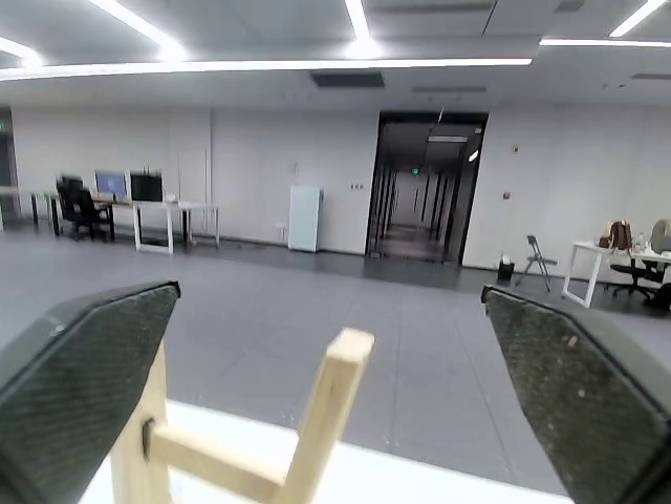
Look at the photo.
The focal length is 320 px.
Query: Would point (60, 459) be more than 20 centimetres from the camera in this shot? (yes/no)
Result: no
Query: camera to point (250, 478) distance pls
I need it in cm. Just the number.
Result: 19.8
Query: Is point (137, 295) located more distant from the camera compared to point (273, 396)? (yes/no)
Result: no
Query: How far into the scene is point (425, 439), counting from the camera, in cm? Just the number.
Result: 137.5
